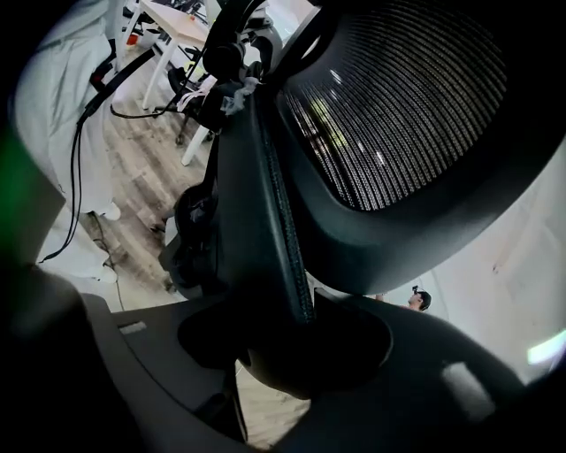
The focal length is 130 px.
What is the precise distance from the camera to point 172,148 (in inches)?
34.84

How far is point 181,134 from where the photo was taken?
0.950m

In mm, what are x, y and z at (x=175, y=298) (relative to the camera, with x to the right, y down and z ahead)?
(-725, 503, 682)

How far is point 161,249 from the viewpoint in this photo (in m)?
0.708

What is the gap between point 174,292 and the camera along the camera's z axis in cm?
69.1

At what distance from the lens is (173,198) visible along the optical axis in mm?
858

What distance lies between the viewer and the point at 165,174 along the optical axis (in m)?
0.825

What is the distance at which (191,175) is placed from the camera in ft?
3.364

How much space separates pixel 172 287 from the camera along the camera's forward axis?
68.8cm

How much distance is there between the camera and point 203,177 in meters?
1.132
